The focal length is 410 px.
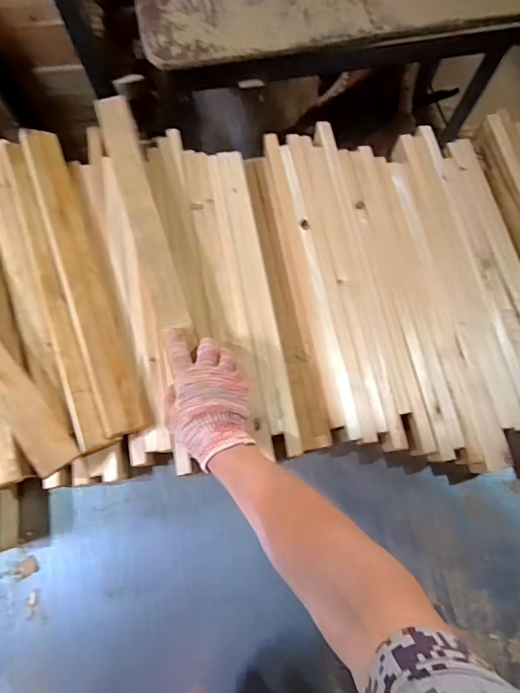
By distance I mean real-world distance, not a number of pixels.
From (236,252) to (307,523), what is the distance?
413mm

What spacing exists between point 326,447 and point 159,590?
299 millimetres

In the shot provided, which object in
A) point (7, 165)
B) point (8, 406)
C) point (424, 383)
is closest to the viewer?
point (8, 406)

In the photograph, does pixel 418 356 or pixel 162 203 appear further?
pixel 162 203

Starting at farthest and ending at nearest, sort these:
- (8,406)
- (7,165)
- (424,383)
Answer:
(7,165)
(424,383)
(8,406)

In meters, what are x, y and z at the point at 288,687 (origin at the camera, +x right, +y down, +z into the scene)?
(0.036, 0.430, 0.521)

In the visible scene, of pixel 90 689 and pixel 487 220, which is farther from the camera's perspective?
pixel 487 220

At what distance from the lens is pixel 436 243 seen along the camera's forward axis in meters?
0.65

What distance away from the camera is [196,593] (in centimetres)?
56.2

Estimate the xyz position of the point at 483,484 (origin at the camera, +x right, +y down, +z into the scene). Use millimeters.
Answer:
(317, 196, 588)

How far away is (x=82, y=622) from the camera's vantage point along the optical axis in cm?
54.2

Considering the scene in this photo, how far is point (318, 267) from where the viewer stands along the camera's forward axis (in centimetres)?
62.7

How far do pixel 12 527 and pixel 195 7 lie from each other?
3.145 feet

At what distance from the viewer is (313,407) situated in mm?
601

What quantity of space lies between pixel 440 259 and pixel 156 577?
622 millimetres

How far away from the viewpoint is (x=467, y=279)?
2.054 feet

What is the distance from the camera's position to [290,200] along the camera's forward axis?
66.3 centimetres

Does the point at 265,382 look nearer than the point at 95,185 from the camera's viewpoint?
Yes

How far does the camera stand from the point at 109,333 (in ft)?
1.91

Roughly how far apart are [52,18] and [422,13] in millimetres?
728

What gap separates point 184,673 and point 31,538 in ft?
0.89

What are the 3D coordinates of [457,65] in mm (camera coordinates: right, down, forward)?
(650, -925, 1360)

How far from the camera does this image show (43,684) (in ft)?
1.71
